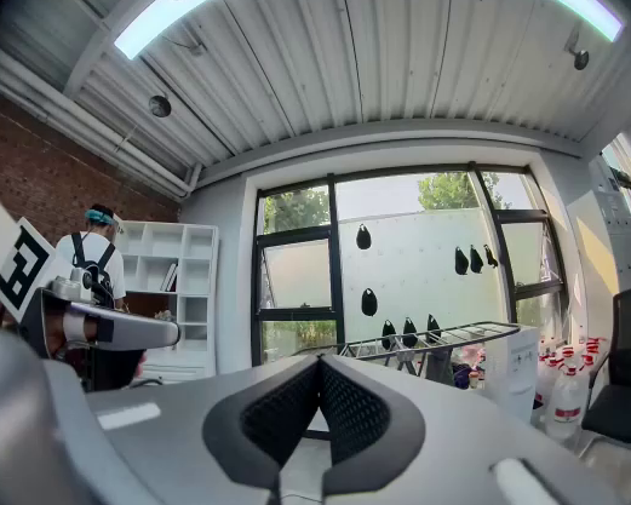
1. how far away is the spot at column 374, row 321 from the camera in this shot
Reply in plain English.
The spot at column 374, row 321 sits 5.1ft from the camera.
2. Could you figure out which of the spot at column 234, row 201 and the spot at column 208, row 303 is farther away? Reply in plain English.
Of the two, the spot at column 234, row 201 and the spot at column 208, row 303, the farther is the spot at column 234, row 201.
3. How far is the spot at column 287, row 277 from where the picture was taken? Reply in plain English.
Measured from the camera, the spot at column 287, row 277 is 6.5ft away.
4. What's the length of the vector from the spot at column 455, row 214 to the spot at column 374, row 321? Reply in plain English.
The spot at column 455, row 214 and the spot at column 374, row 321 sit about 4.5ft from each other.
5. What depth does the camera see the spot at column 493, row 303 at? Reply in plain English.
Seen from the camera, the spot at column 493, row 303 lies at a depth of 4.3ft.
6. the depth at the spot at column 455, row 214? Reply in plain English.
The distance between the lens and the spot at column 455, row 214 is 5.3ft.
7. What is the true 3D distance from the spot at column 343, row 321 to the spot at column 287, row 277? Reply in plain English.
The vector from the spot at column 343, row 321 to the spot at column 287, row 277 has a length of 2.5ft.
